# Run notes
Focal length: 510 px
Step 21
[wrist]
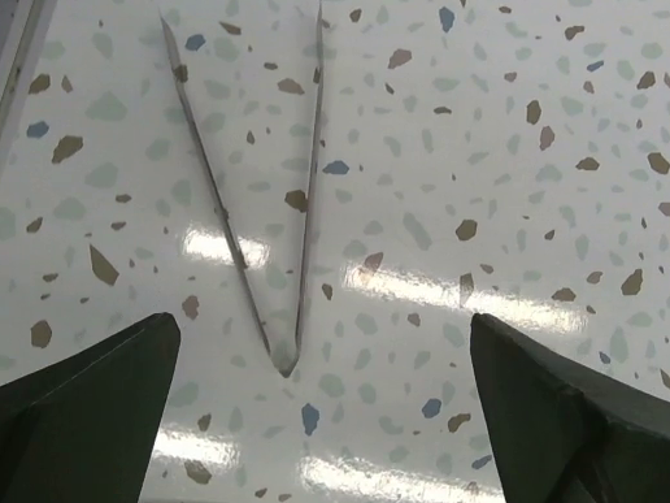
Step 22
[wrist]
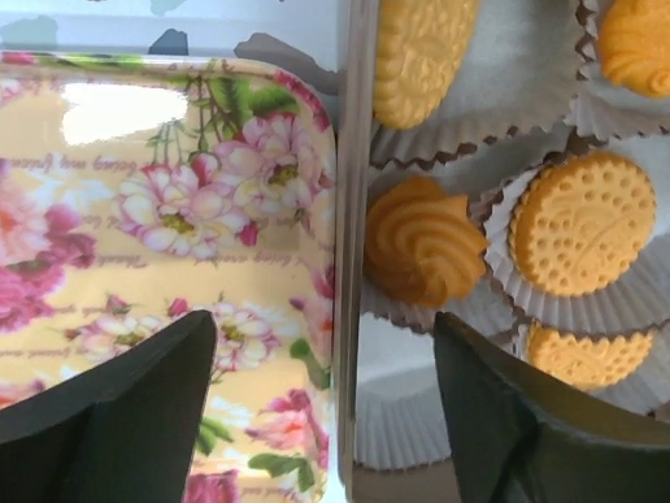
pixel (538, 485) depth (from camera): 7 cm
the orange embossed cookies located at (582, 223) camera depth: 15 cm
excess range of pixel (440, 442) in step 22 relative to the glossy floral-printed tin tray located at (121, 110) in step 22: 5 cm
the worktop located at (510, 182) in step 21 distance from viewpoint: 39 cm
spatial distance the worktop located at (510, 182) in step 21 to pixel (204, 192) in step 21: 24 cm
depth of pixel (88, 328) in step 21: 36 cm
